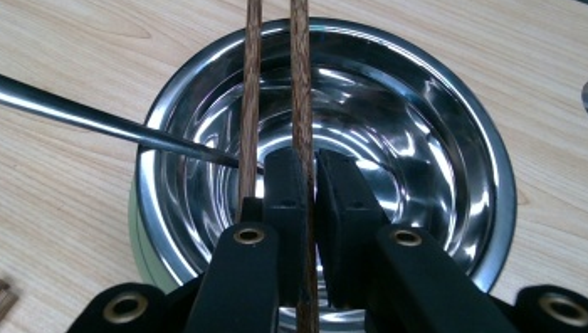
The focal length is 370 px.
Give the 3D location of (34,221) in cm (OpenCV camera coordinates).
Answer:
(-12.1, 2.6, 16.4)

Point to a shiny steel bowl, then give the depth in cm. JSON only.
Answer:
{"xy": [466, 135], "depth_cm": 15.1}

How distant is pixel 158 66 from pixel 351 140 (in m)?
0.120

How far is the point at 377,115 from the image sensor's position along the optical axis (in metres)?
0.174

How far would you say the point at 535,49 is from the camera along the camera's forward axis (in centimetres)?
24.3

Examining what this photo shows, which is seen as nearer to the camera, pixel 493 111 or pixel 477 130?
pixel 477 130

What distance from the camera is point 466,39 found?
0.793 feet

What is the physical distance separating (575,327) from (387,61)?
13.1cm

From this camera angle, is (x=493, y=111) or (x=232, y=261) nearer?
(x=232, y=261)

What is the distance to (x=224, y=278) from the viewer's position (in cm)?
6.1

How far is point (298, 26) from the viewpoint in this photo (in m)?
0.142

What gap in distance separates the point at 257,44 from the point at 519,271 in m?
0.158

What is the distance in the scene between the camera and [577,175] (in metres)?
0.203

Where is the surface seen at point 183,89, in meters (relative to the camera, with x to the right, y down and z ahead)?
(-0.044, -0.030, 0.143)

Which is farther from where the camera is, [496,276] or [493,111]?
[493,111]

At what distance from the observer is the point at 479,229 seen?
0.132m

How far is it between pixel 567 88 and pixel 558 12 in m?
0.069

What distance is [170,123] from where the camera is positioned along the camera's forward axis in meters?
0.137

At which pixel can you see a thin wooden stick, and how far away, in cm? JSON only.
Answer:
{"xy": [299, 68], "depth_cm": 13.0}

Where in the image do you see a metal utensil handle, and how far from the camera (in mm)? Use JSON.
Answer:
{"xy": [47, 100], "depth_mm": 110}
